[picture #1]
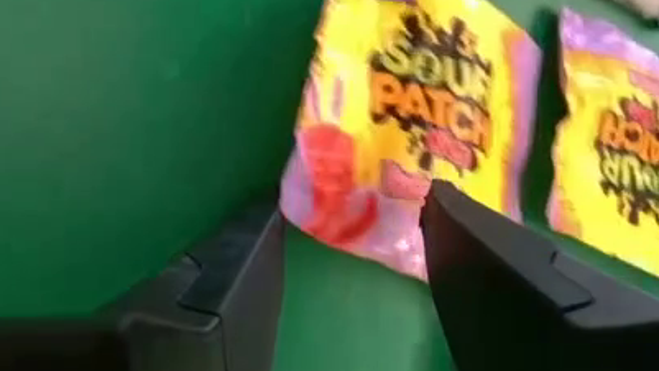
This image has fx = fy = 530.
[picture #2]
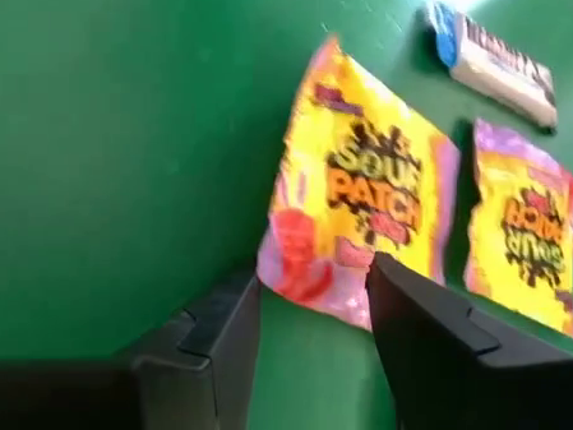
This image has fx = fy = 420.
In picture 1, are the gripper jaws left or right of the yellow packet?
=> Left
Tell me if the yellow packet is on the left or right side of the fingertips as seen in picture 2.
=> Right
